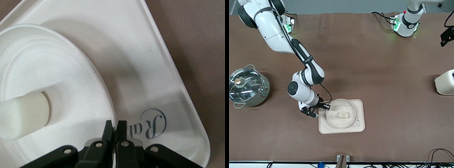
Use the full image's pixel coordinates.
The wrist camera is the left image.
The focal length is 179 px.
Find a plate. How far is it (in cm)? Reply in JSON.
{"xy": [40, 65], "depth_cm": 20.5}
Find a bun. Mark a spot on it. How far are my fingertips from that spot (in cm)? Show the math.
Where the fingertips would meet: at (116, 130), depth ≈ 16.4 cm
Bun: at (18, 115), depth ≈ 18.4 cm
Forward = object depth - fingertip depth = 18.4 - 16.4 = 2.0 cm
Right of the fingertips ≈ -10.3 cm
Down from the fingertips ≈ -0.8 cm
Distance = sqrt(forward^2 + right^2 + down^2) = sqrt(2.0^2 + (-10.3)^2 + (-0.8)^2) = 10.5 cm
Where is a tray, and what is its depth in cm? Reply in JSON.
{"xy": [131, 69], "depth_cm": 16.6}
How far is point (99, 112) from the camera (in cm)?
18.1
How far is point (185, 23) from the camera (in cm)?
14.3
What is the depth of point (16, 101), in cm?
18.8
